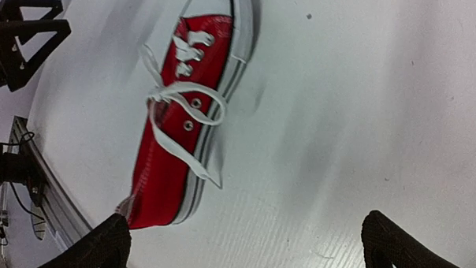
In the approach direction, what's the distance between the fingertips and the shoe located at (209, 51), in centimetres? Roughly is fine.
15 cm.
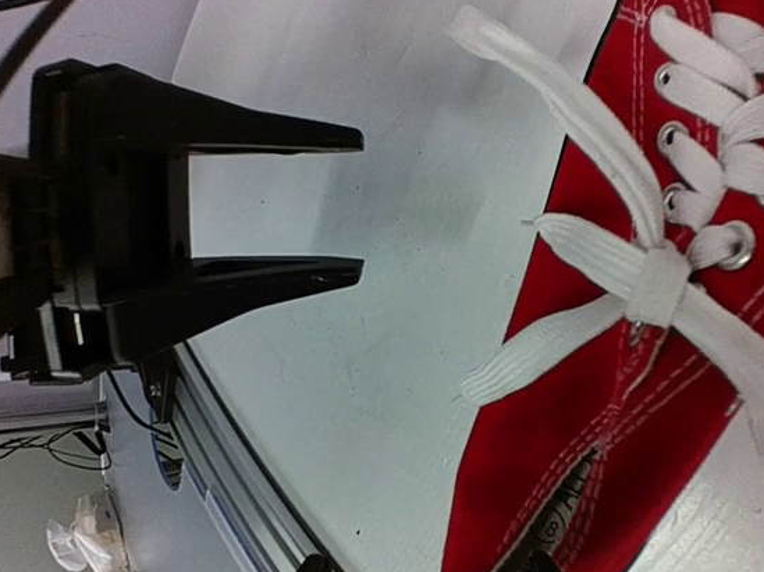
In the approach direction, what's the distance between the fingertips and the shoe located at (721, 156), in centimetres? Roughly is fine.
3 cm.
